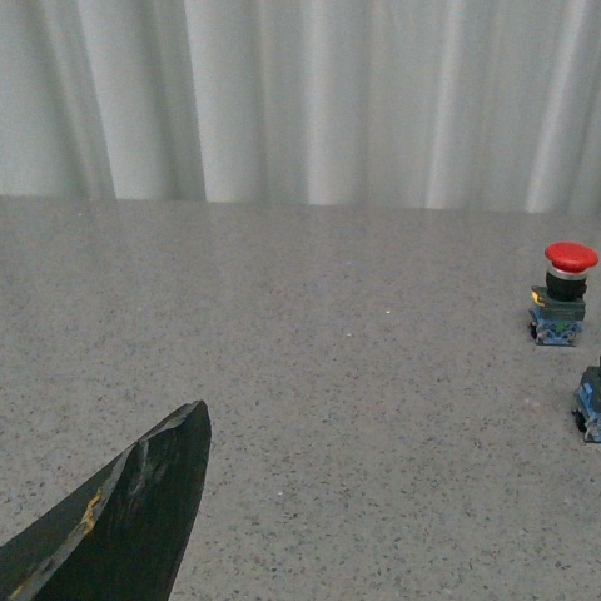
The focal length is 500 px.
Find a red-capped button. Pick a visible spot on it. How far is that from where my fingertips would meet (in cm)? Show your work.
Where the fingertips would meet: at (405, 413), depth: about 10.2 cm
Red-capped button: at (571, 257), depth: about 36.8 cm
Forward = object depth - fingertip depth = 36.8 - 10.2 = 26.6 cm
Right of the fingertips: about 14.6 cm
Down from the fingertips: about -5.9 cm
Distance = sqrt(forward^2 + right^2 + down^2) = sqrt(26.6^2 + 14.6^2 + (-5.9)^2) = 30.9 cm
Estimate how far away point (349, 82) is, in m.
0.631
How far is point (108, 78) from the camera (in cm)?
62.3
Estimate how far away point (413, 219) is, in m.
0.660
